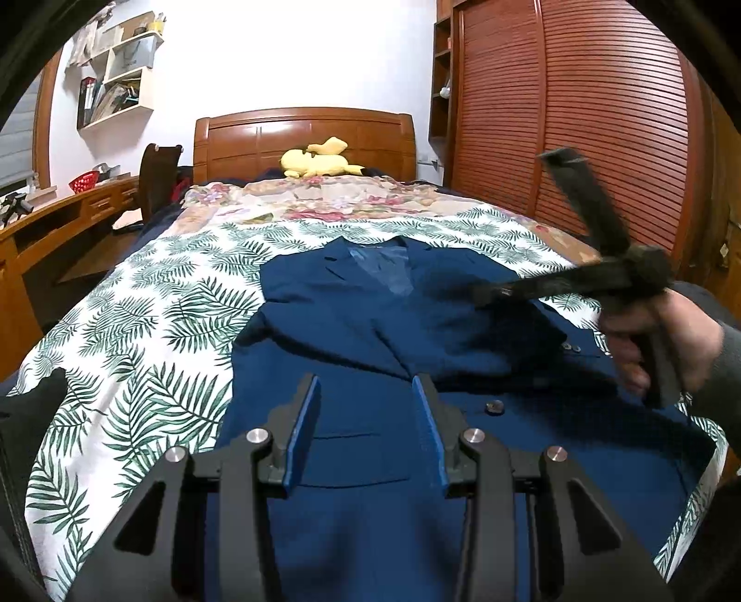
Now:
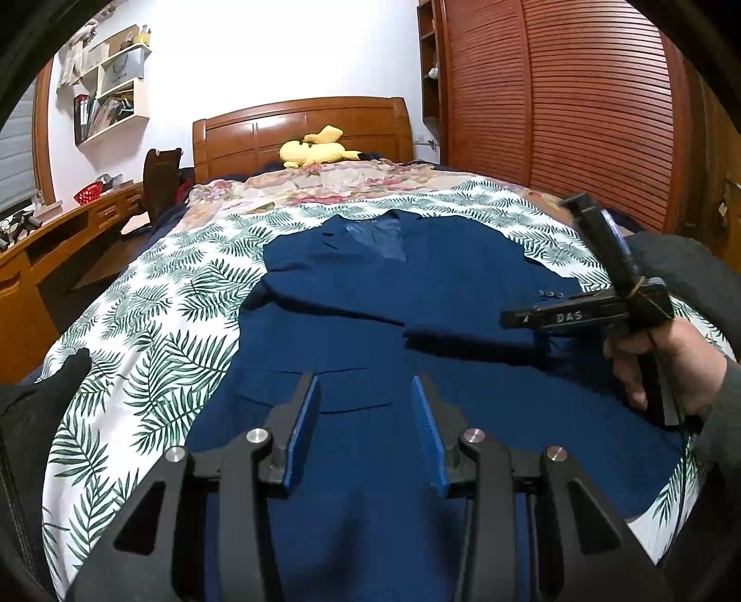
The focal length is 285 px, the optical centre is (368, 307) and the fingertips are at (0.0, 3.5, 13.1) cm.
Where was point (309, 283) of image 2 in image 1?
[309, 319]
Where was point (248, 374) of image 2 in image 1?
[243, 420]
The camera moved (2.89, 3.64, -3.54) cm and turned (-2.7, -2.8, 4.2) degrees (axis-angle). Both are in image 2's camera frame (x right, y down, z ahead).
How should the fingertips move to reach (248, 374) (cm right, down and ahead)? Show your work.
In image 1: (243, 420)
Lens distortion: too large to triangulate
Depth by eye ≈ 23.3 cm
Right of the camera ≈ -10.7 cm
Down from the camera ≈ 6.0 cm
From the fingertips = (right, down, depth) - fingertips = (-10.7, 6.0, 23.3) - (0.0, 3.5, 13.1) = (-10.7, 2.5, 10.2) cm
Between the fingers? no
